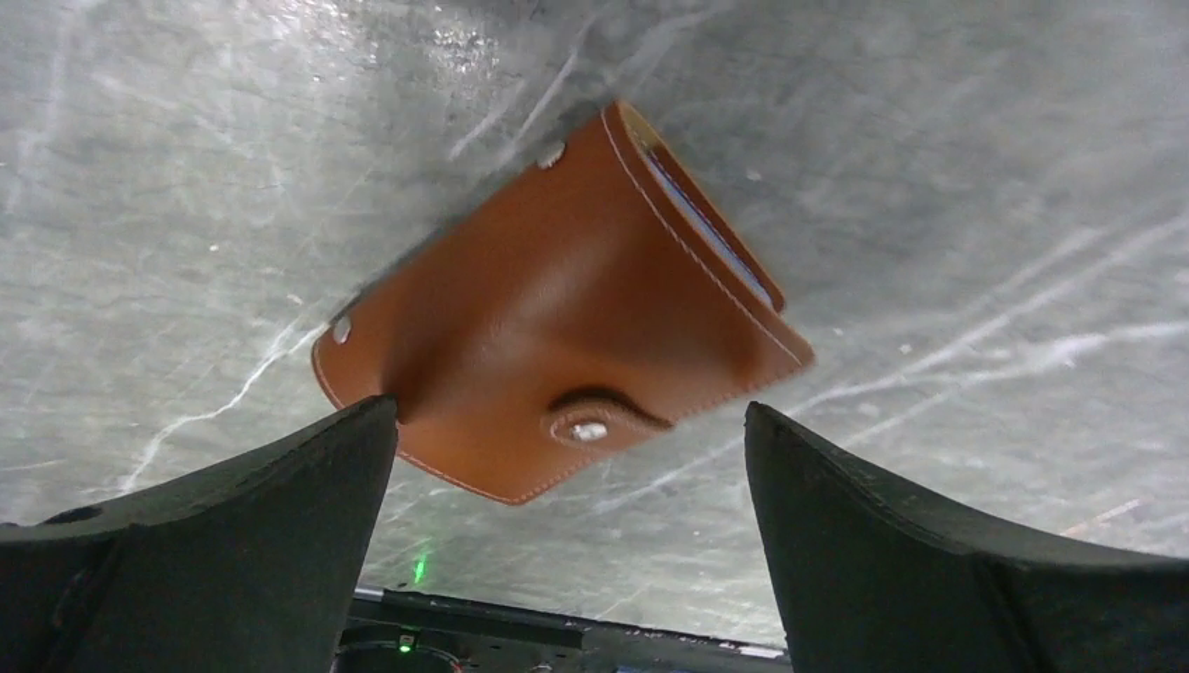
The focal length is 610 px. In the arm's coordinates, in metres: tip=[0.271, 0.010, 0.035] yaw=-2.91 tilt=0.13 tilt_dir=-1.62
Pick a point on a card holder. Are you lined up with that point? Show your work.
Card holder: pixel (575, 323)
Going straight down, the gripper lands at: (568, 411)
Gap right in the image ≈ 0.002 m
Gap up in the image ≈ 0.028 m
Image right, in the arm's axes = (cos(yaw), sin(yaw)) = (cos(-2.91), sin(-2.91)) = (-0.973, -0.230)
Image up, in the arm's axes = (-sin(yaw), cos(yaw)) = (0.230, -0.973)
Move = gap right × image right + gap up × image up = 0.002 × (-0.973, -0.230) + 0.028 × (0.230, -0.973) = (0.004, -0.028) m
New position = tip + move = (0.271, 0.010) + (0.004, -0.028) = (0.275, -0.018) m
Length of the move = √(0.004² + (-0.028)²) = 0.028 m
Lined up (within 0.02 m)? 0.028 ≥ 0.02, so no
